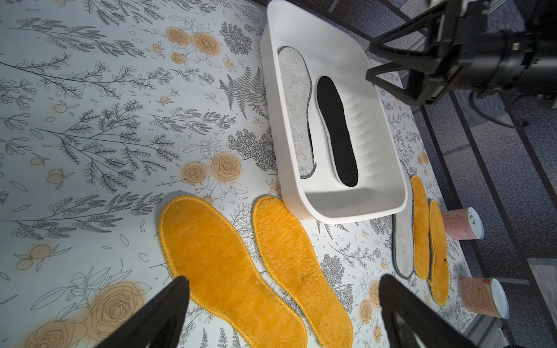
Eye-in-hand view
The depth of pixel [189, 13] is 311 mm.
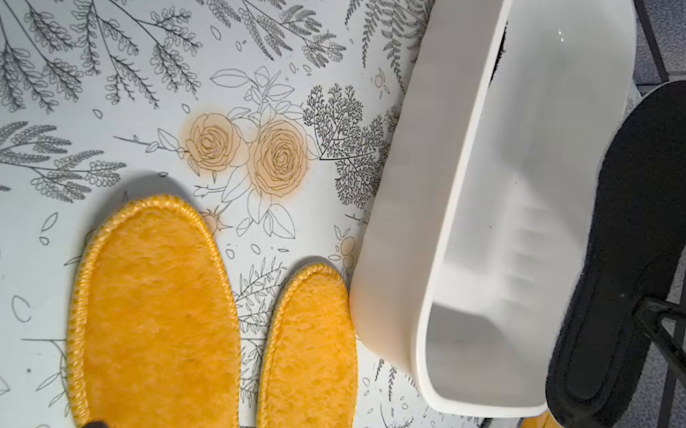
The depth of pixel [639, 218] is 314 mm.
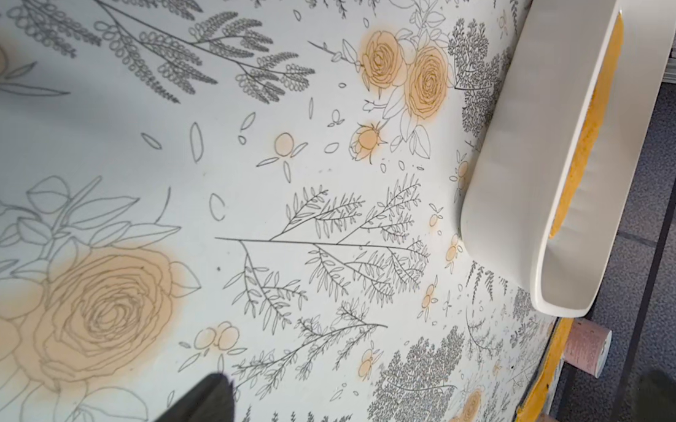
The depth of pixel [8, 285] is 136 mm.
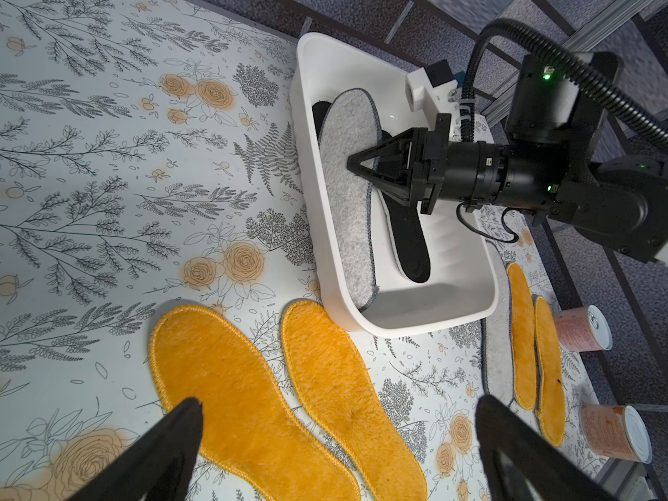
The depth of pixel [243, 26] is 387 mm.
